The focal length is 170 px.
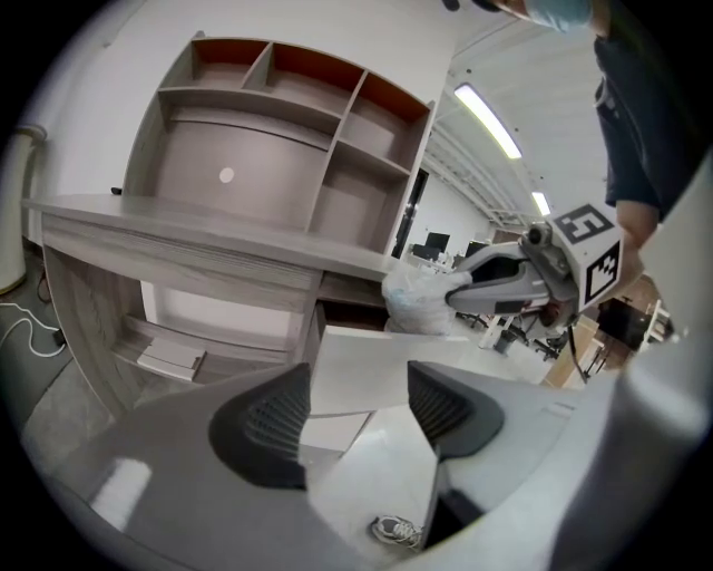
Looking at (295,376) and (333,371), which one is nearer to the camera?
(295,376)

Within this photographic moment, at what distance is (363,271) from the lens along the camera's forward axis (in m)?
0.166

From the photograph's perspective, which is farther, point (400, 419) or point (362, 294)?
point (400, 419)

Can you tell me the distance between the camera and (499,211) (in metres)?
3.439

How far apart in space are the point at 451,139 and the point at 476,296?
3189mm

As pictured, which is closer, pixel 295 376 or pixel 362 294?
pixel 295 376

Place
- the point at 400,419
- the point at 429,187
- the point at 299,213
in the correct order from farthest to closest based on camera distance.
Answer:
1. the point at 429,187
2. the point at 400,419
3. the point at 299,213

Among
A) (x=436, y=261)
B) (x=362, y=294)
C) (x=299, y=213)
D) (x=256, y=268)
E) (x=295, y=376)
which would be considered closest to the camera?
(x=295, y=376)

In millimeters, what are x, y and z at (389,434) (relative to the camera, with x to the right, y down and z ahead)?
(145, 780, 677)

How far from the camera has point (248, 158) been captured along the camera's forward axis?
39.6 centimetres

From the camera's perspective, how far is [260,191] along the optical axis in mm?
449

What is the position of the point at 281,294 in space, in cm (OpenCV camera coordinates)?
(-9.2, 1.5, 18.3)

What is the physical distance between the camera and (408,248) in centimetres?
371.9

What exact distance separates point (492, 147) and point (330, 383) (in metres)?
3.449

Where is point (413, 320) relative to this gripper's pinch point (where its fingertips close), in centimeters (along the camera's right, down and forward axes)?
(5.1, -1.1, 6.9)

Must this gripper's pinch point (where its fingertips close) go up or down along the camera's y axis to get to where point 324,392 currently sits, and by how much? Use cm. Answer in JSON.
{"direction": "down", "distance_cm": 5.6}

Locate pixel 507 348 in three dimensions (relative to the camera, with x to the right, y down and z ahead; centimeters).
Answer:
(193.4, 87.7, 171.0)

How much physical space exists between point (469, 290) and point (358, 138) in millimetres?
616

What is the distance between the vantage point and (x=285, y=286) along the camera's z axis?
0.180 metres

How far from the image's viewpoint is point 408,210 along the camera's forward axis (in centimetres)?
345.9

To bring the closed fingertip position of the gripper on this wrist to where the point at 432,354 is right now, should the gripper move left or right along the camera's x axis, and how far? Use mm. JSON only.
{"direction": "right", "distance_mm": 74}

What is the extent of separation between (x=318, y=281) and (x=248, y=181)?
49.8 cm

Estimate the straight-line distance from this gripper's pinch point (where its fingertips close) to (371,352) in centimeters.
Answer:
3.6

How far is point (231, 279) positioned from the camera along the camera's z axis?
15.3 centimetres

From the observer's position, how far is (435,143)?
2378 mm

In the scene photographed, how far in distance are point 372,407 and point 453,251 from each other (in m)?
4.829

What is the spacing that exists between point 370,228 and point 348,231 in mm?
86
